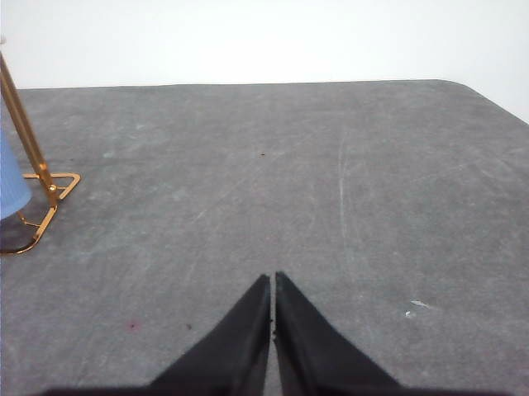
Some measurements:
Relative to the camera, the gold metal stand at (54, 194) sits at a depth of 351mm.
